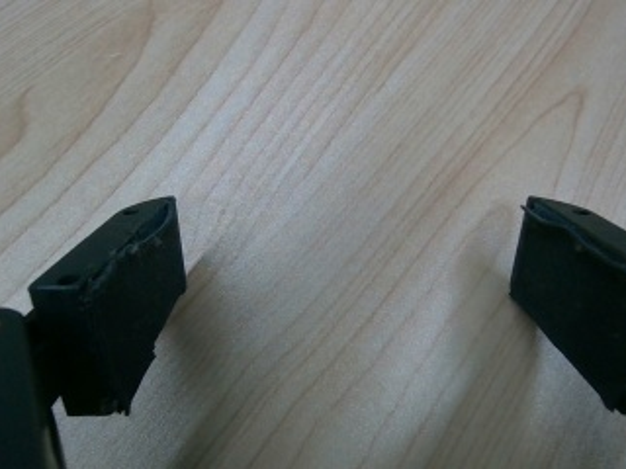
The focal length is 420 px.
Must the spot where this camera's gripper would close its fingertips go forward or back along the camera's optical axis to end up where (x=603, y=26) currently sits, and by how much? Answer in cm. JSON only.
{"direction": "forward", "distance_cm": 2.4}

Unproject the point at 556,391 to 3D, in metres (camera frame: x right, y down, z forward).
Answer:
(0.053, 0.034, 0.091)

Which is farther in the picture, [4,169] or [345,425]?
[4,169]

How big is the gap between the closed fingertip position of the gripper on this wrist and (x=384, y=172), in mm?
24

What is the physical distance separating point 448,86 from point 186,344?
102 mm

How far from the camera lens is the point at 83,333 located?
0.064 metres

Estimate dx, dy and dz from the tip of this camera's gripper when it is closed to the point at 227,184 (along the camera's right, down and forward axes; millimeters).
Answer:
(-34, -20, 1)

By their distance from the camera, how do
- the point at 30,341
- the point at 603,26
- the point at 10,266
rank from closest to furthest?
the point at 30,341, the point at 10,266, the point at 603,26

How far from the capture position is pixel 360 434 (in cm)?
9.0

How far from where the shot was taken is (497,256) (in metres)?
0.104

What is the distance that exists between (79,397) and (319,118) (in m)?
0.089

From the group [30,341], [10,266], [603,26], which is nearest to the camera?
[30,341]

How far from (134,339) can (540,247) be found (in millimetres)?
80

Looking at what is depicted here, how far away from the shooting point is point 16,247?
0.107m

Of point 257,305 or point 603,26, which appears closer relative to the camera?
point 257,305

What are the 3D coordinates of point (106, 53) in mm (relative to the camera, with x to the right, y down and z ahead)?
(-64, -56, 130)

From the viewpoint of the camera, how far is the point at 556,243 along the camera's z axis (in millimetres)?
80

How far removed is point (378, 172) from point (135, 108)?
2.85 inches

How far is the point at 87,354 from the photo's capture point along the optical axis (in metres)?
0.065

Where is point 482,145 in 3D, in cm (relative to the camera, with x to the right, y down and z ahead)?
(4.7, -2.5, 11.7)

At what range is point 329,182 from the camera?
113 mm

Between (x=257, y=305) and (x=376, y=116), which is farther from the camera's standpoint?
(x=376, y=116)

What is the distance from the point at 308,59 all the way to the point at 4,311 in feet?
0.337

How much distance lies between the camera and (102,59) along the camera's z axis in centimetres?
12.9

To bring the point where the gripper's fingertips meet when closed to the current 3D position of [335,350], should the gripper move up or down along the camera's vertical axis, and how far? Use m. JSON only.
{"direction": "down", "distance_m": 0.020}

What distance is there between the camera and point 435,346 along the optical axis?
9.6cm

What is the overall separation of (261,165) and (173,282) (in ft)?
0.139
